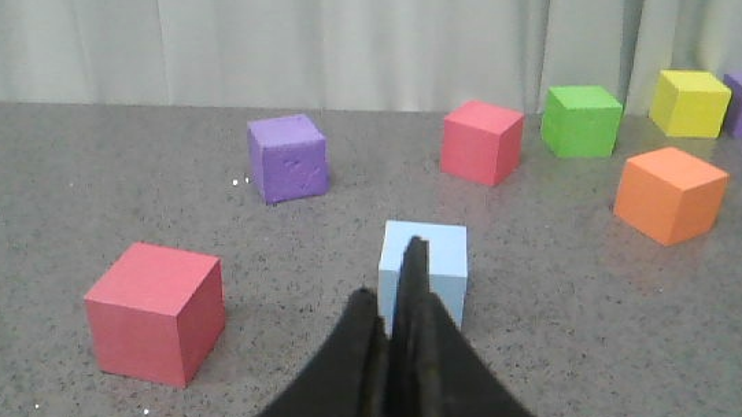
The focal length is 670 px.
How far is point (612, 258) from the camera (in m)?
0.566
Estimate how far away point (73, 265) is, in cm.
52.9
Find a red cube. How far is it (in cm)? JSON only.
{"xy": [155, 309], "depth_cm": 39.9}
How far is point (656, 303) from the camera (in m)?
0.517
